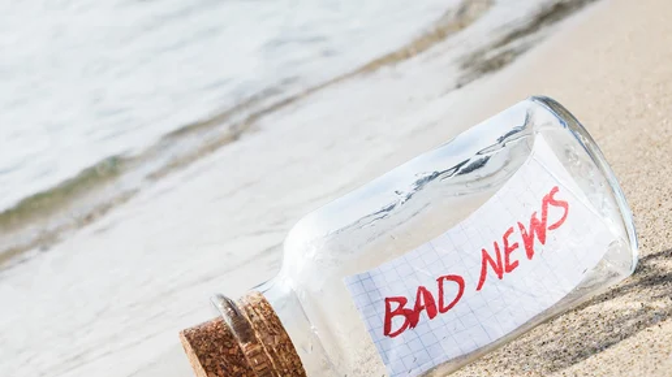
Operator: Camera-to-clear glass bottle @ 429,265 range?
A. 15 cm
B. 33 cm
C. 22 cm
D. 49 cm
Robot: B. 33 cm
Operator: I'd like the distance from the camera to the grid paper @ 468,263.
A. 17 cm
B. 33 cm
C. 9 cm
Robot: B. 33 cm
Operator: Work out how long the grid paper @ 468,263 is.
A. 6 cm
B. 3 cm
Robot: A. 6 cm
